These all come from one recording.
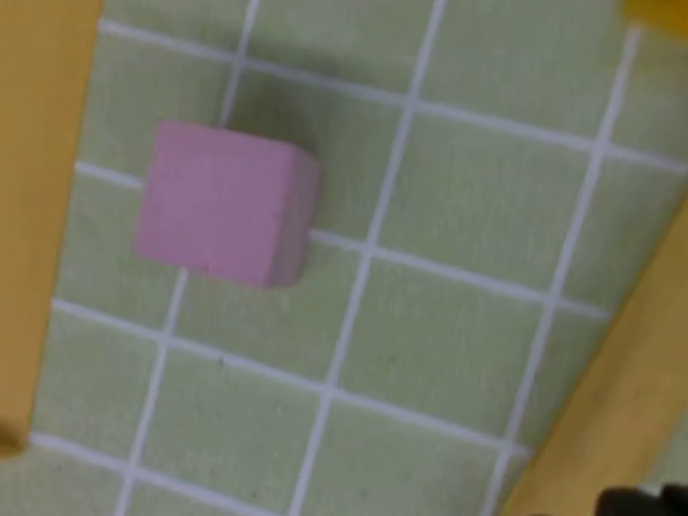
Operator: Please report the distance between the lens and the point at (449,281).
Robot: 240 mm.
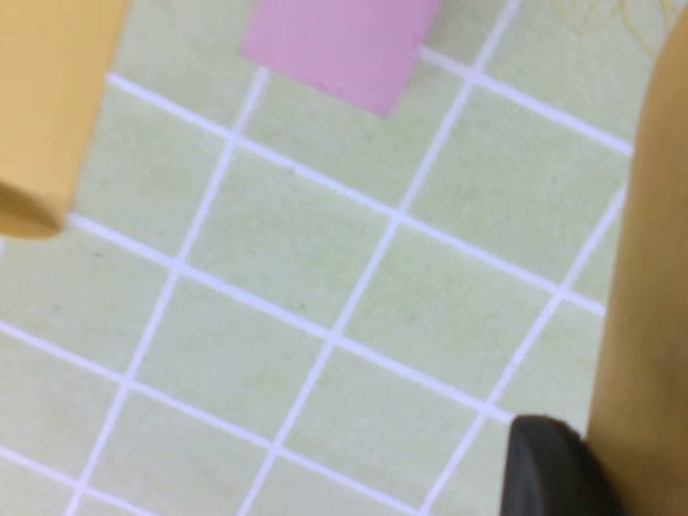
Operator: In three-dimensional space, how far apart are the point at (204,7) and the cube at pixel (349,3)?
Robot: 52 mm.
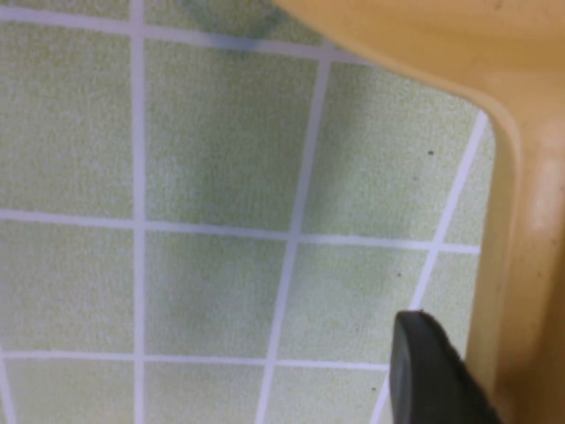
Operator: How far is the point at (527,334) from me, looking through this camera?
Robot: 85 mm.
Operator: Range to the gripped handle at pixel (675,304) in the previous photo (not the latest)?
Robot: 88 mm.
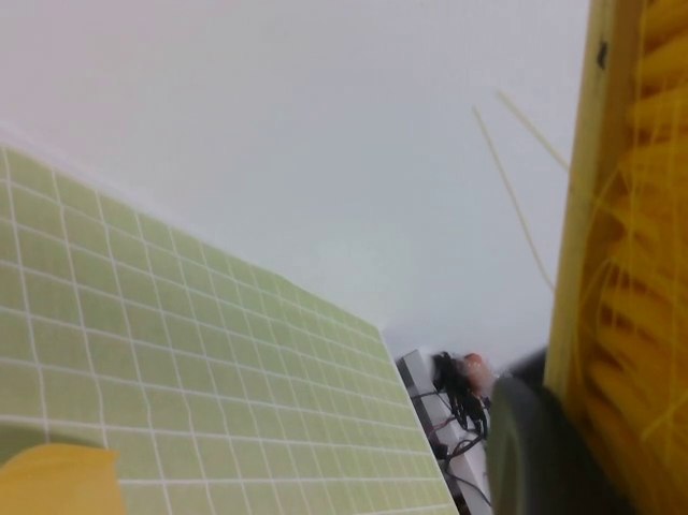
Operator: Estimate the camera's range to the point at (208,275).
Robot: 705 mm.
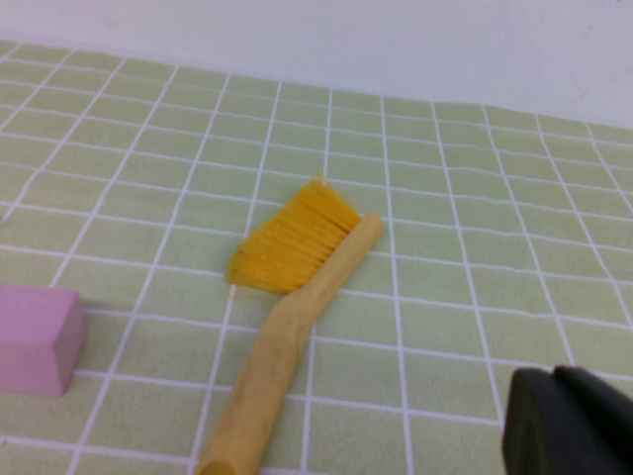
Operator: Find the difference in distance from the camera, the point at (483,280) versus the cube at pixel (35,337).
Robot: 128 mm.
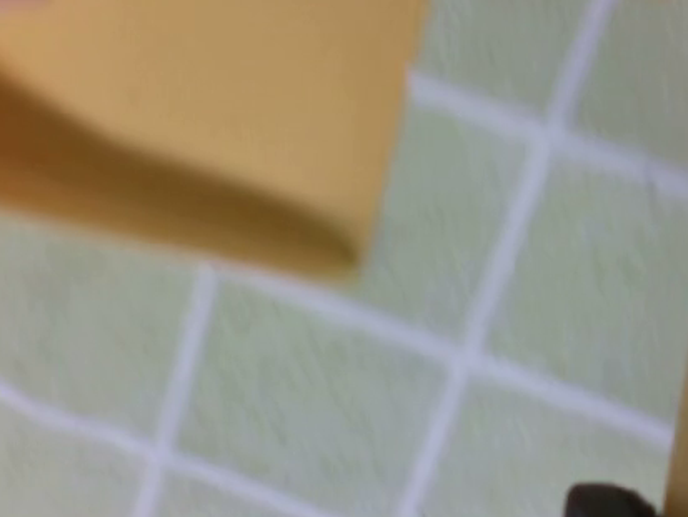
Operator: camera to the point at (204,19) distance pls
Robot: 171 mm.
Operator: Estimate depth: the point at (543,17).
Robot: 163 mm.
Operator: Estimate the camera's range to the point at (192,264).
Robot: 184 mm.
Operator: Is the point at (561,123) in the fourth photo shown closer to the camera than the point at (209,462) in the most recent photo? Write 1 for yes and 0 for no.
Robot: 0
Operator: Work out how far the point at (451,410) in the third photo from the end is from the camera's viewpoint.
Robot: 1149 mm.
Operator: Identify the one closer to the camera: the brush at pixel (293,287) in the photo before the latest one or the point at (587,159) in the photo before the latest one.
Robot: The brush at pixel (293,287) in the photo before the latest one.
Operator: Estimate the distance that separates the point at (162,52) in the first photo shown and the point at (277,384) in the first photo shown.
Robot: 95 mm.
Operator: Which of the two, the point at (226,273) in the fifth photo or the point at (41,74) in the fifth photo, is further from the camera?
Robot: The point at (41,74) in the fifth photo.
